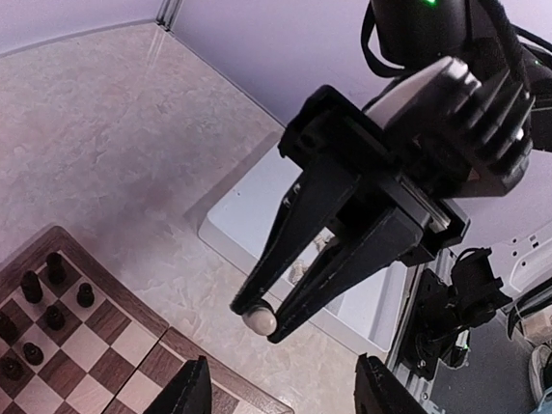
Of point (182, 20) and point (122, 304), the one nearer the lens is point (122, 304).
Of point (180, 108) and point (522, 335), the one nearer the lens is point (180, 108).
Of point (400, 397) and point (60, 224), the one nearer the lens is point (400, 397).
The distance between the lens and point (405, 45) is 0.167 m.
